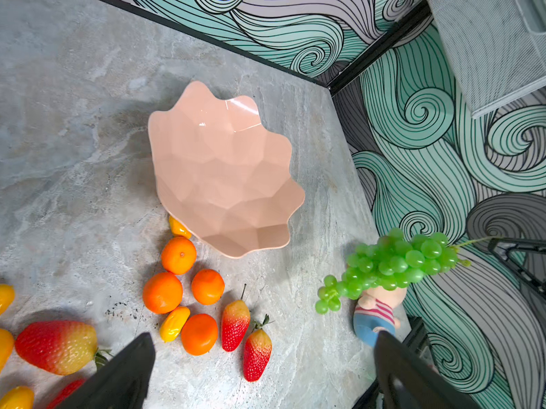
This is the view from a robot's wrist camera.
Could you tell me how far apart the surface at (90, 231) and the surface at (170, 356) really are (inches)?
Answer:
6.5 in.
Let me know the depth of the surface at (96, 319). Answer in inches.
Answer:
9.1 in.
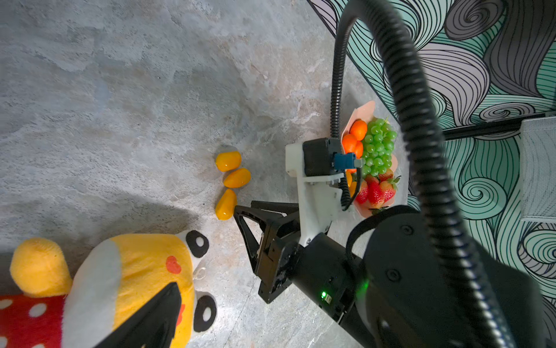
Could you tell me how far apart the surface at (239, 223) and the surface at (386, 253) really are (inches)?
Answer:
6.9 in.
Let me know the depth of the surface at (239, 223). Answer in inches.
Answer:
9.5 in.
